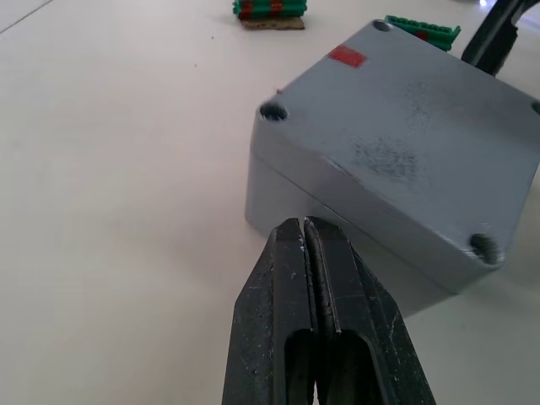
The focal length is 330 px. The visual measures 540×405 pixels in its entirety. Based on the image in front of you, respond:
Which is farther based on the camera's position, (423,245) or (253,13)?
(253,13)

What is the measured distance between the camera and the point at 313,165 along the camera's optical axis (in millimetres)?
80

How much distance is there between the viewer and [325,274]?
70 millimetres

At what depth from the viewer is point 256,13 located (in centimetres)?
19.3

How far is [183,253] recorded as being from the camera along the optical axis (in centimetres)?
11.3

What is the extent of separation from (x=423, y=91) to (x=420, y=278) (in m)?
0.057

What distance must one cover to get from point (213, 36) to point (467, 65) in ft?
0.438

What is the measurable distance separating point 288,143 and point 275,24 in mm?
151

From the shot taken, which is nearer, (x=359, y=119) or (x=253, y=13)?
(x=359, y=119)

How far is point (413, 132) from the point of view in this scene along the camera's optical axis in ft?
0.292

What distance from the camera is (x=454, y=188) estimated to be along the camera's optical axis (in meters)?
0.079

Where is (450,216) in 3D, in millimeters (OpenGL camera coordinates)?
(40, -3, -74)

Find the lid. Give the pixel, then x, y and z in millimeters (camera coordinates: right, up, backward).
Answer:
(404, 126), at (36, 20, -90)

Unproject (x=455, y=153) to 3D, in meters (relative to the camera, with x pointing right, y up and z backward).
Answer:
(0.049, 0.013, -0.087)

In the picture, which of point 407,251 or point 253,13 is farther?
point 253,13

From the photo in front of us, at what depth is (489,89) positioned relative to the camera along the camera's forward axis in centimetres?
10.7

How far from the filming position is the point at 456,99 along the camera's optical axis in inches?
4.00
